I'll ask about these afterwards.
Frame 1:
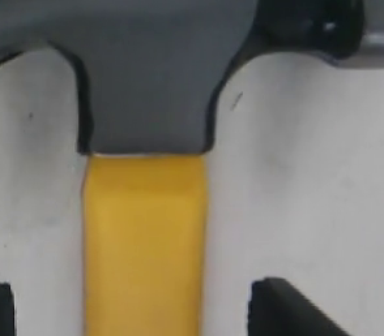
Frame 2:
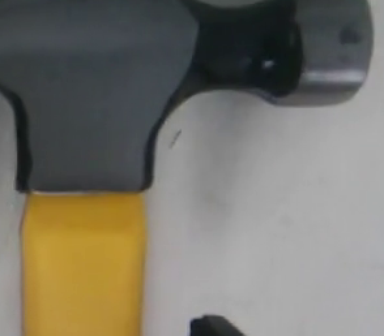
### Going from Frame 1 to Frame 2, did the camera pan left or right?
right

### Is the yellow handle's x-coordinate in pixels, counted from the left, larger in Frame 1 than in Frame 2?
yes

